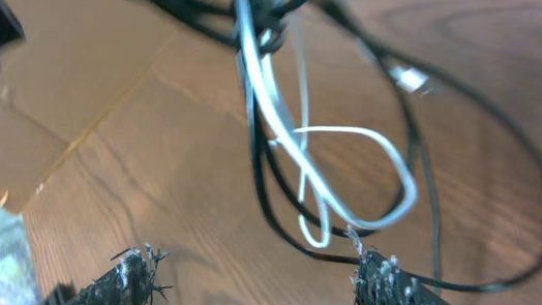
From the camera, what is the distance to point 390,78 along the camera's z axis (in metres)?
0.451

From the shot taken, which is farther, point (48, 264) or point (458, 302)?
point (48, 264)

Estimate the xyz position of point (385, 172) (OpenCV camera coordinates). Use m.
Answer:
(0.125, 0.022, 0.380)

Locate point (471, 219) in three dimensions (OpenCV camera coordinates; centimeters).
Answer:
(18.2, 6.2, 31.7)

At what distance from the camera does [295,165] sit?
44.3 centimetres

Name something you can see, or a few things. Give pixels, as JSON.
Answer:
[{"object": "shorter white cable", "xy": [409, 188]}]

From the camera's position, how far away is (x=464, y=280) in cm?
29.2

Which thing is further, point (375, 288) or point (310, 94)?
point (310, 94)

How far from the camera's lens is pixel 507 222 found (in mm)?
302

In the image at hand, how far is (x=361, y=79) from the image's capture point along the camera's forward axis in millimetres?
473

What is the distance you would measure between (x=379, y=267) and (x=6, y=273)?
1034 millimetres

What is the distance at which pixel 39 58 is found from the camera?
0.678m

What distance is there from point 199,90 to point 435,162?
0.449 metres

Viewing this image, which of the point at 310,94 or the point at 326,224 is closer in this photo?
the point at 326,224

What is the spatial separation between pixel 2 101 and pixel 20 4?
20.1 cm

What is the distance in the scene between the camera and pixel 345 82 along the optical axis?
0.483 metres

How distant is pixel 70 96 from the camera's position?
0.744 meters

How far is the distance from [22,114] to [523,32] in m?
0.878
